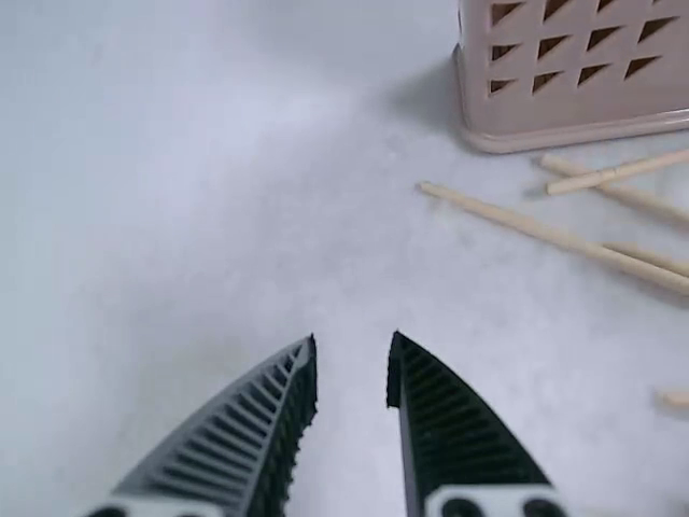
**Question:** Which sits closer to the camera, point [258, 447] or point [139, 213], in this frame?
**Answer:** I'd say point [258, 447].

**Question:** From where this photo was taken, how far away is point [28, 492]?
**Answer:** Approximately 0.200 m.

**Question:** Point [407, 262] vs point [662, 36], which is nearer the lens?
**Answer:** Closer: point [662, 36]

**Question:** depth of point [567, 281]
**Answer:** I'd say 0.178 m.

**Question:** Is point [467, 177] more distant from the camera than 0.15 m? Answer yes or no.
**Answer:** yes

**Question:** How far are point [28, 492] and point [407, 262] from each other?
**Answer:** 0.183 m or so.

